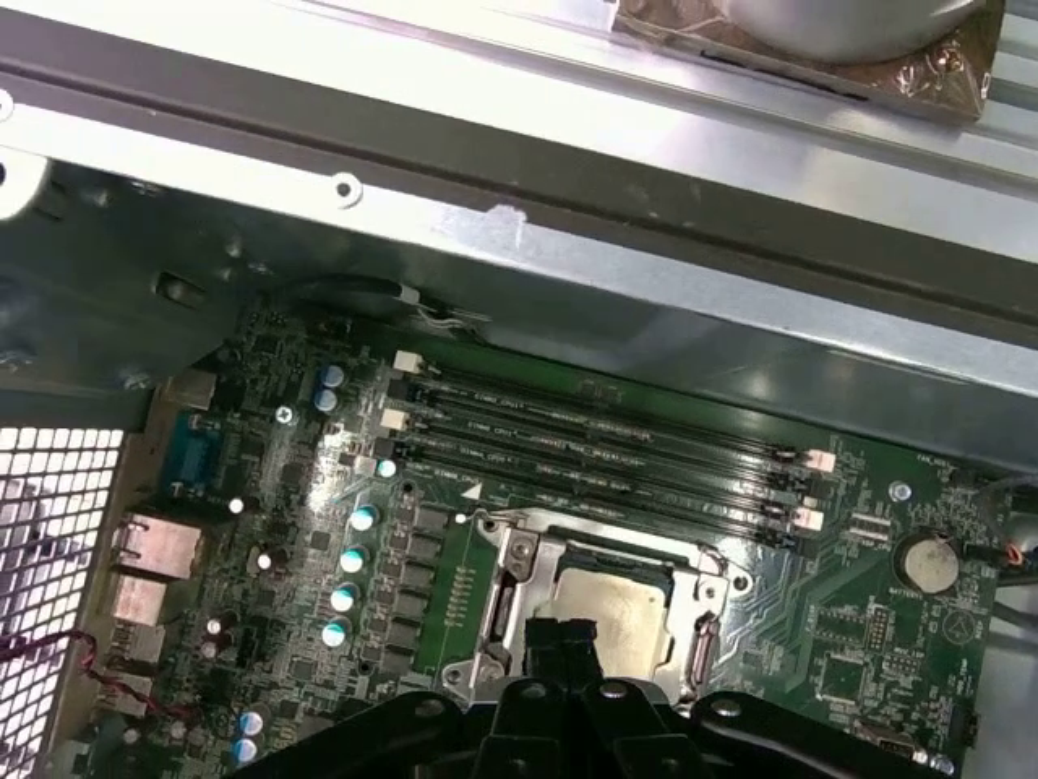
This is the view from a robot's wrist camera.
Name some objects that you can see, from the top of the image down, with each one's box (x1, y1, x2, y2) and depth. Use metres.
1. green computer motherboard: [104, 308, 996, 779]; 0.234 m
2. blue silver capacitor: [320, 365, 345, 390]; 0.228 m
3. black memory slot: [430, 385, 775, 479]; 0.236 m
4. blue silver capacitor: [313, 388, 337, 414]; 0.227 m
5. black memory slot: [422, 401, 780, 501]; 0.235 m
6. black memory slot: [423, 422, 767, 513]; 0.233 m
7. black memory slot: [407, 435, 769, 531]; 0.234 m
8. silver round metal object: [889, 480, 913, 503]; 0.237 m
9. silver round metal object: [900, 536, 960, 596]; 0.232 m
10. dark red cable: [0, 630, 195, 721]; 0.202 m
11. silver round metal object: [598, 682, 628, 699]; 0.115 m
12. silver round metal object: [712, 698, 741, 719]; 0.106 m
13. blue silver capacitor: [230, 738, 258, 766]; 0.219 m

